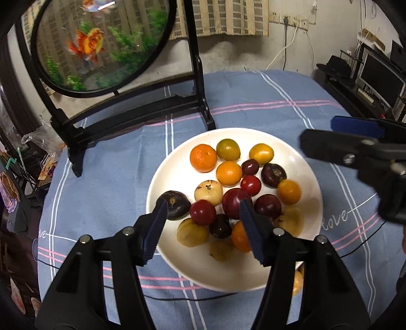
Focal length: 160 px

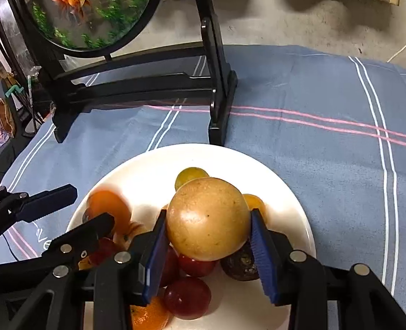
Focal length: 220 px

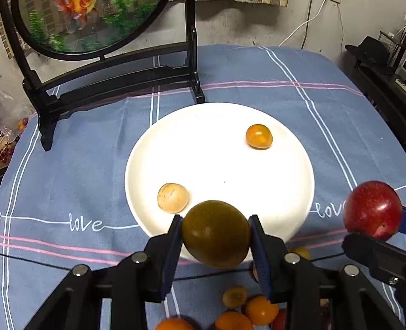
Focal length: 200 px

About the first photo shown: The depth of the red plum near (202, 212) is 0.174 m.
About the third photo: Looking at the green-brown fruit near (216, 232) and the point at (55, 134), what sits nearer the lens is the green-brown fruit near (216, 232).
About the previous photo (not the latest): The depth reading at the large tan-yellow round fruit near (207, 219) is 0.101 m.
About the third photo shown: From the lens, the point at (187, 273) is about 0.214 m away.
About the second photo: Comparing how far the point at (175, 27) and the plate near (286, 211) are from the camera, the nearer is the plate near (286, 211).
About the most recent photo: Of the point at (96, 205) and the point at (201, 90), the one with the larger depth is the point at (201, 90).
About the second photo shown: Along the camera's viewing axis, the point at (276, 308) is 0.145 m out.
